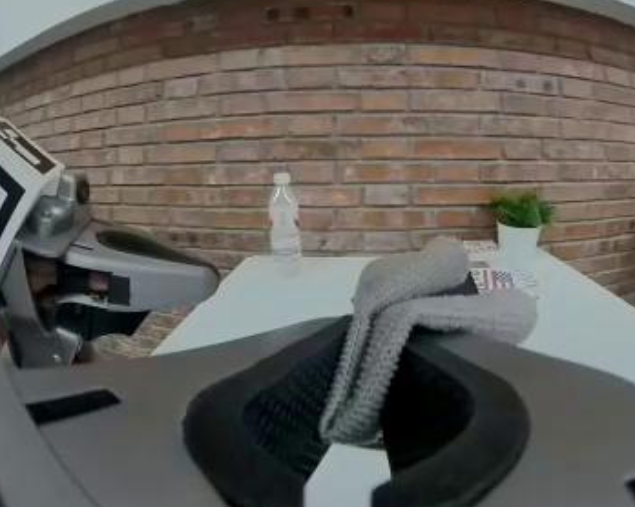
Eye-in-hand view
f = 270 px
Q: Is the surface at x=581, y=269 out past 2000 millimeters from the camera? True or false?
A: False.
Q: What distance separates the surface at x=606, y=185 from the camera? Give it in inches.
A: Looks like 20.9 inches.
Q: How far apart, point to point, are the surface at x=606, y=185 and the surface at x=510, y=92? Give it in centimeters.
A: Roughly 43.5 centimeters.
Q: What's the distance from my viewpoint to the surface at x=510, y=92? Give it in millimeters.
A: Approximately 499 millimeters.
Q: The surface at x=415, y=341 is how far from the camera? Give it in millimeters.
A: Its depth is about 85 millimeters.
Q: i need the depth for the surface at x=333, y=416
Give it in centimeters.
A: The surface at x=333, y=416 sits about 9.6 centimeters away.
